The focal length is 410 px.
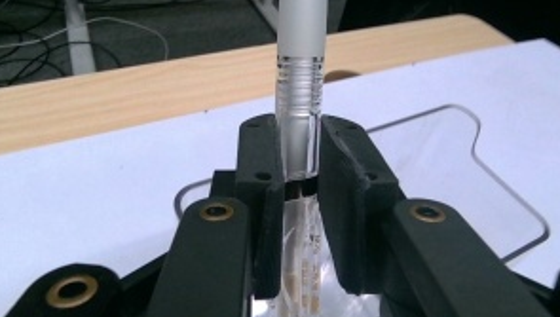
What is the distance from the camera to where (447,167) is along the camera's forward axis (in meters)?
0.299

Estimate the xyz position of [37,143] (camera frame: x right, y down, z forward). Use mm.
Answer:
(-175, -11, 290)

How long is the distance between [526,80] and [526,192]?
0.154 metres

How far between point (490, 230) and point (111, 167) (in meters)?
0.245

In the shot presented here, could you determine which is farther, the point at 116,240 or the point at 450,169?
the point at 450,169

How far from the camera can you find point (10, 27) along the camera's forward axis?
1.390 meters

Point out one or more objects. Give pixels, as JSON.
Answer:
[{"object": "silver-grey cap", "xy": [300, 101]}]

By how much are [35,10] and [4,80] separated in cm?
42.6

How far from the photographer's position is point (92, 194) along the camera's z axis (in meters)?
0.244

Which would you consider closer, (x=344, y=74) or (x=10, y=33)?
(x=344, y=74)

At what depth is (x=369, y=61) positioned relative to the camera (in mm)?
422

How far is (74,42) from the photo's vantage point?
134.1 centimetres

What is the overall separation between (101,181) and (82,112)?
0.306 ft

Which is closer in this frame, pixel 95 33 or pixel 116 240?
pixel 116 240

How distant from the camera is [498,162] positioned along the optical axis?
31.1cm

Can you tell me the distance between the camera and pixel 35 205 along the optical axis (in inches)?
9.18

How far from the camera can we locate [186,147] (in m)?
0.280

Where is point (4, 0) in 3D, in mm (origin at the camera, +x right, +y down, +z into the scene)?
(-1039, -594, 1502)
